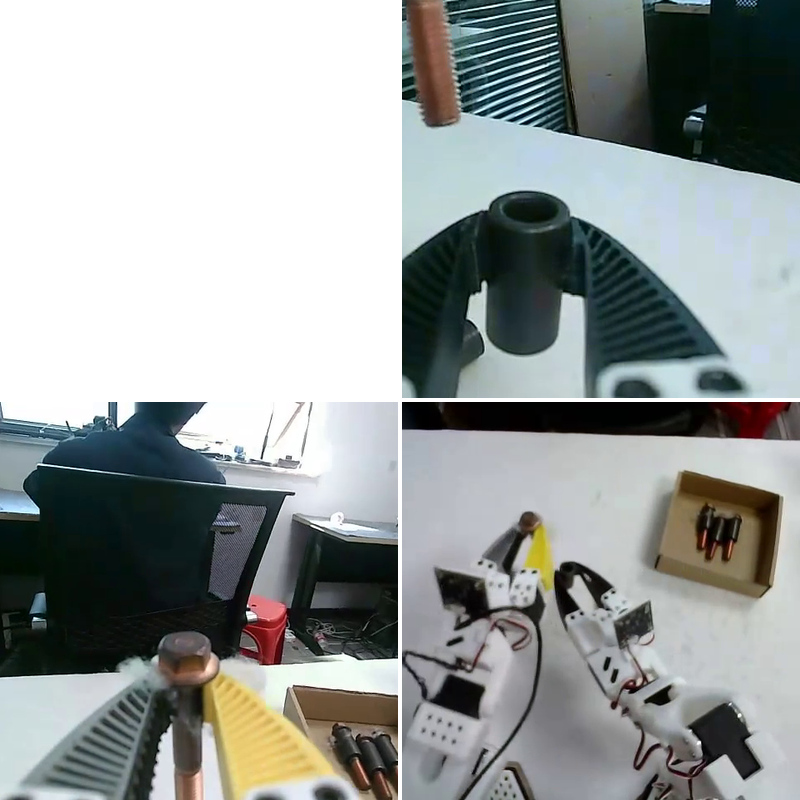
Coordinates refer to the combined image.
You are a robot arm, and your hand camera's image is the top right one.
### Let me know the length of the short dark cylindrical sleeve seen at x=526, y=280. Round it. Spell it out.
Four centimetres.

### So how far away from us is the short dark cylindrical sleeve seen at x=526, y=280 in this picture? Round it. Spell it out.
Twelve centimetres.

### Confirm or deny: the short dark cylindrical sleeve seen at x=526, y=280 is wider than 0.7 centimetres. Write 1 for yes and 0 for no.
1

